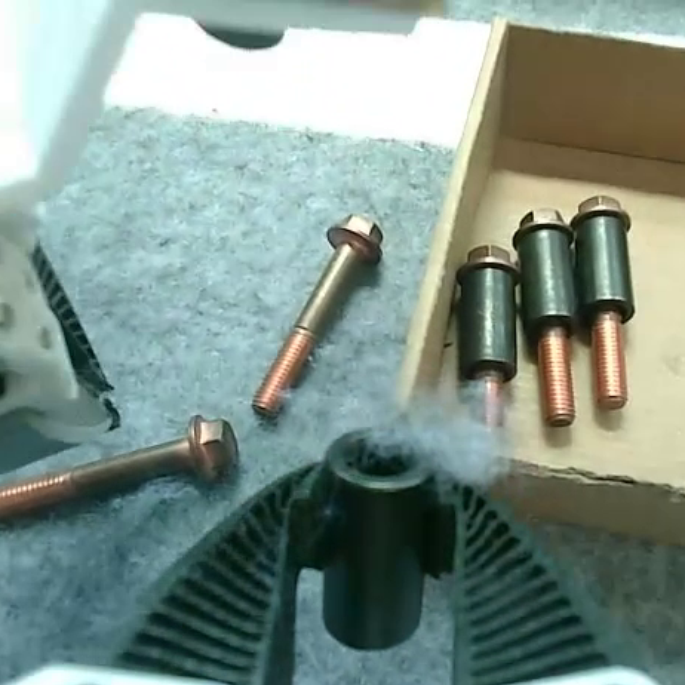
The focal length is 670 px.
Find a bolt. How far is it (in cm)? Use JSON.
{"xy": [206, 452], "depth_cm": 18.8}
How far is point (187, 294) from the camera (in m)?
0.231
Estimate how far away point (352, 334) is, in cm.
22.3
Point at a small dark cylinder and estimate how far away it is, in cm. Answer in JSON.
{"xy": [374, 574], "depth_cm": 11.6}
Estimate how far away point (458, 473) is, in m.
0.119
